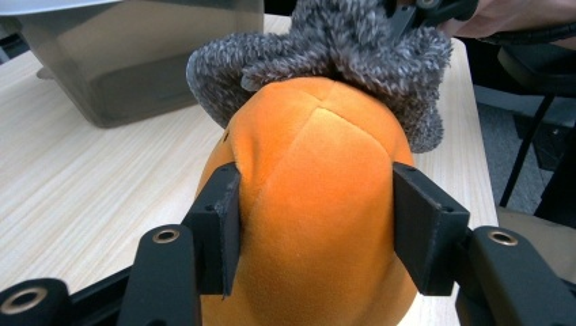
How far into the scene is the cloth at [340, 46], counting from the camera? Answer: 110 mm
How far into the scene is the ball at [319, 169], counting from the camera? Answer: 81 mm
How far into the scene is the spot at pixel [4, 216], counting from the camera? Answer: 234 mm
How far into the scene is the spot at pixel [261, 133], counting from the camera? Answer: 86 mm
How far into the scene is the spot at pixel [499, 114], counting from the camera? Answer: 1335 mm
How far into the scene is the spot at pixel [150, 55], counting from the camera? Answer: 272 mm
